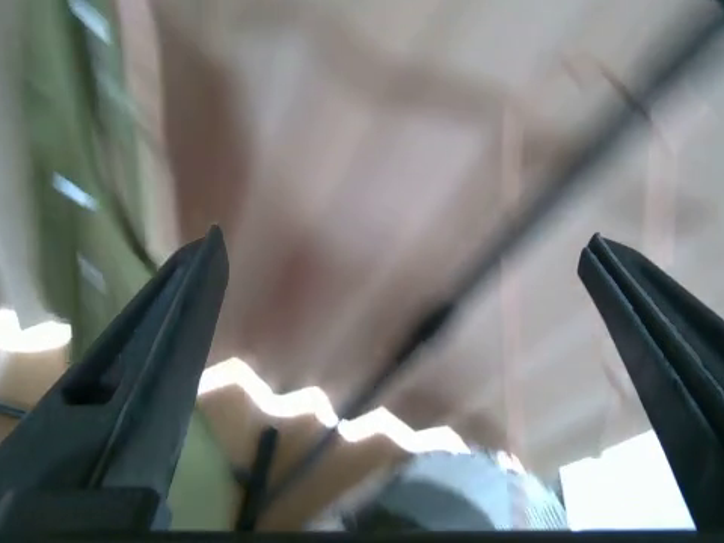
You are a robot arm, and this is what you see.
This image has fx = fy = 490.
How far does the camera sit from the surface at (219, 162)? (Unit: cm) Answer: 67.4cm.
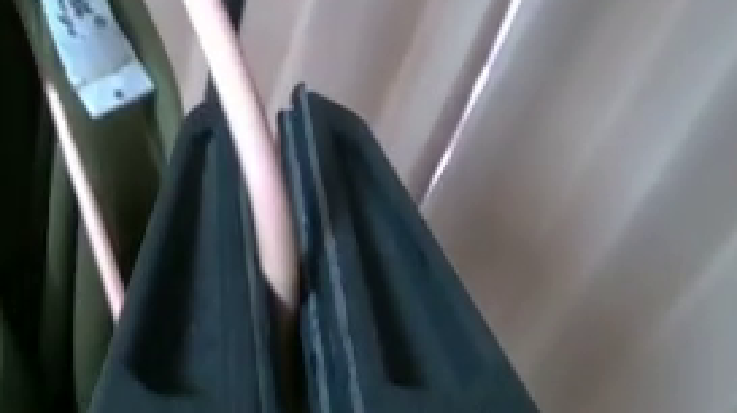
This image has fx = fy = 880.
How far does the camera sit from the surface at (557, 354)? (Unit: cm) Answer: 113.4cm.
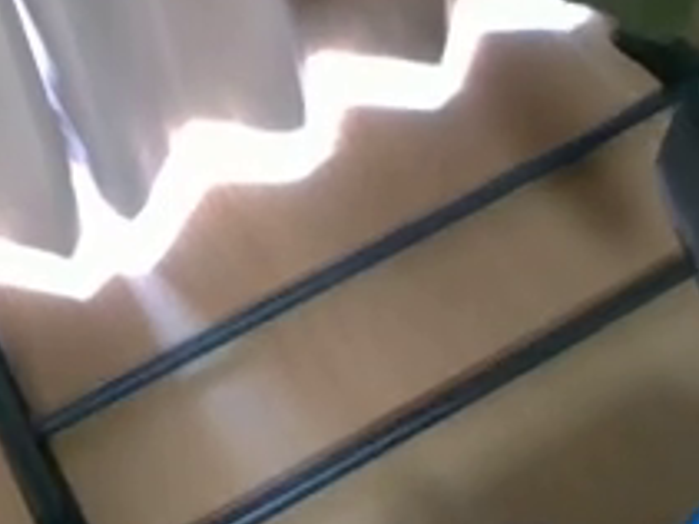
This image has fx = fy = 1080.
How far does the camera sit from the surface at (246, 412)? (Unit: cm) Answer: 93.7cm.
